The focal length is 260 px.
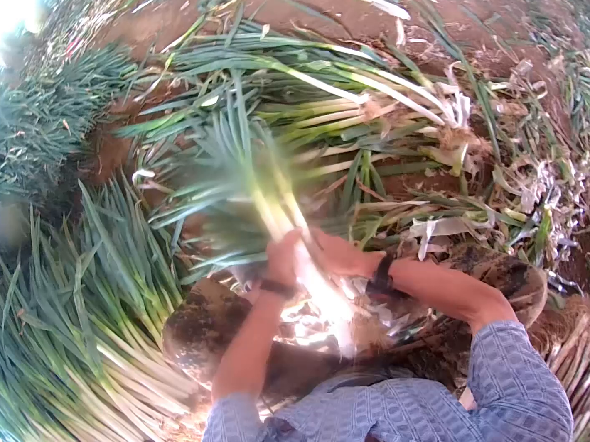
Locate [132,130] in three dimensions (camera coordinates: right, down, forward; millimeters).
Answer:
(-702, -374, 879)

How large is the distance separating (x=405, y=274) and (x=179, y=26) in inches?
54.31

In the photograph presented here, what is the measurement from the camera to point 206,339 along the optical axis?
1.216 feet

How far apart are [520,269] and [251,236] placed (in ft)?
2.320

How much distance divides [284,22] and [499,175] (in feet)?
3.344

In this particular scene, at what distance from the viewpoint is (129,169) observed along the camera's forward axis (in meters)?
0.887

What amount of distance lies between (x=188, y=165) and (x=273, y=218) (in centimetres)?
51.2

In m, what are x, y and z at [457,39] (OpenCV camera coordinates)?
(0.694, -0.768, 0.714)

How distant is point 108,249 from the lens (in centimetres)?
65.1

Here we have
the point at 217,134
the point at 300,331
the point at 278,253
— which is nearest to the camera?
the point at 278,253

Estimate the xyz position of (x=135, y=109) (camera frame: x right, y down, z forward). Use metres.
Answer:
(-0.682, -0.457, 0.846)

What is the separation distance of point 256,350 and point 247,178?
0.414 meters

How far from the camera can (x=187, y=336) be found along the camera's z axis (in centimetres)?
35.7

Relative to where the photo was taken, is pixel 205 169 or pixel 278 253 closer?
pixel 278 253

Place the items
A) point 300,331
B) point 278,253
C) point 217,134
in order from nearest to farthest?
point 278,253 → point 217,134 → point 300,331

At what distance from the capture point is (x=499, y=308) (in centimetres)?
26.1

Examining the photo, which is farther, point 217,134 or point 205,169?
point 205,169

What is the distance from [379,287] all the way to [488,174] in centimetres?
66.0

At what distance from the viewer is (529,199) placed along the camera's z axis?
23.13 inches

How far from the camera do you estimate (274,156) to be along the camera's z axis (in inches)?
24.51

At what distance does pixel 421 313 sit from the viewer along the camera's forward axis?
0.744 metres

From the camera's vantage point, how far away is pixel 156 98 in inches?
34.88

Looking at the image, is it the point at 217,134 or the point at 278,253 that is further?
the point at 217,134
